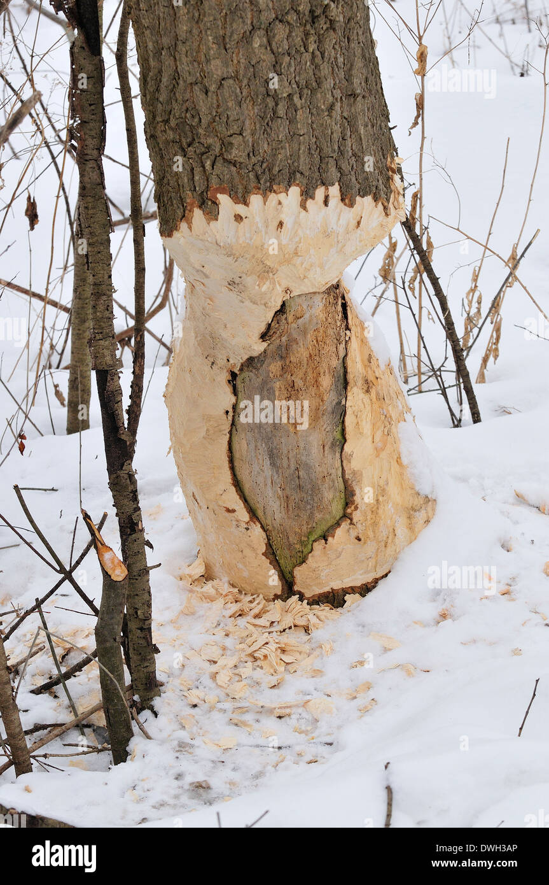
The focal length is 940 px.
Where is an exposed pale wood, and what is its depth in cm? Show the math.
Location: (235, 339)
Opposite edges: (256, 197), (313, 597)
Apparent size = sqrt((313 - 256)^2 + (597 - 197)^2) = 404 px
Real size: about 71.8 cm
Distance = focal length * real size / apparent size = 940 * 71.8 / 404 = 167.1 cm
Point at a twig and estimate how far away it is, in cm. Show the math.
Location: (446, 321)
Opposite edges: (408, 219), (478, 422)
Apparent size = sqrt((478 - 408)^2 + (422 - 219)^2) = 215 px
Real size: about 51.4 cm
Distance = focal length * real size / apparent size = 940 * 51.4 / 215 = 224.7 cm
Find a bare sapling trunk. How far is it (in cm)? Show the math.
Location: (112, 646)
Opposite edges: (84, 512), (119, 763)
Apparent size = sqrt((119 - 84)^2 + (763 - 512)^2) = 253 px
Real size: about 35.8 cm
Distance = focal length * real size / apparent size = 940 * 35.8 / 253 = 133.0 cm
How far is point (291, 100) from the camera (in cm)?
132.8
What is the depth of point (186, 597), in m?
1.786
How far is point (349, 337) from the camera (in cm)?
164.2
